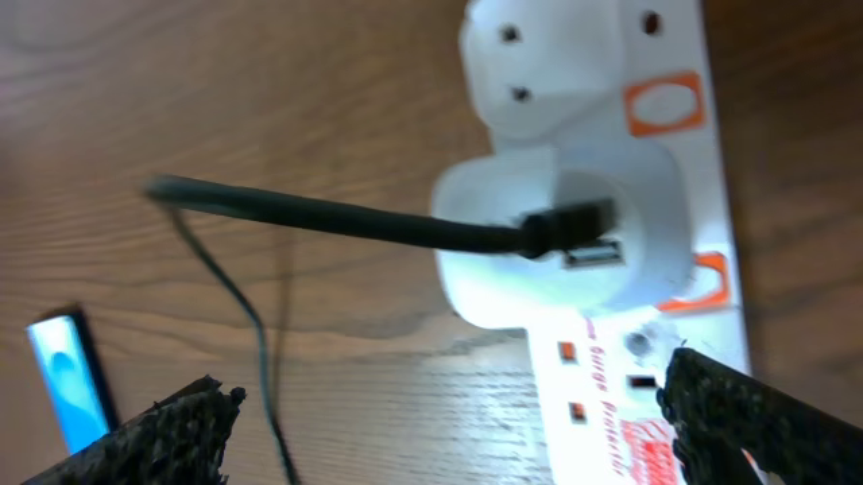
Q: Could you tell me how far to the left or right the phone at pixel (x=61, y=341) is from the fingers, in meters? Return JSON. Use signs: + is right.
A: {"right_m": -0.285}
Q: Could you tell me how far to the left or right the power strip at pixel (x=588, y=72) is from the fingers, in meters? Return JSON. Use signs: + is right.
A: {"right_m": 0.047}
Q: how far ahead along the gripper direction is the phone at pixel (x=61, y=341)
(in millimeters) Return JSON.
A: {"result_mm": 198}
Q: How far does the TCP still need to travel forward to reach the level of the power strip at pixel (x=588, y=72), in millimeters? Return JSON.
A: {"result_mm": 66}
